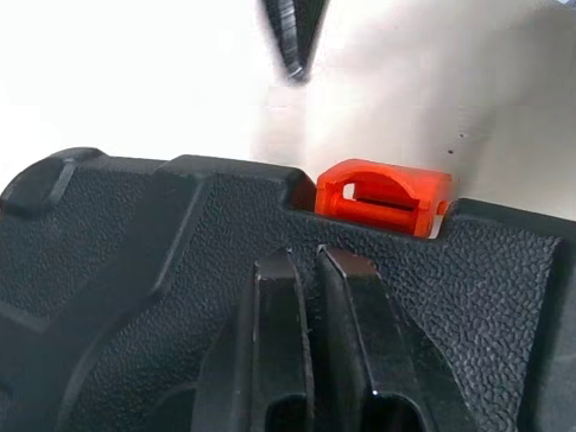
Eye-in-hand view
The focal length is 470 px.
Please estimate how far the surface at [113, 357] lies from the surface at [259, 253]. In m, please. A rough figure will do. 0.04
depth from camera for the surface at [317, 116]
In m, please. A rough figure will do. 0.17
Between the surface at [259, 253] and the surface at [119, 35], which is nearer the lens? surface at [259, 253]
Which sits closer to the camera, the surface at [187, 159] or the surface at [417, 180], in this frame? surface at [417, 180]
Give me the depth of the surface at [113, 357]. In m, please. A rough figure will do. 0.11
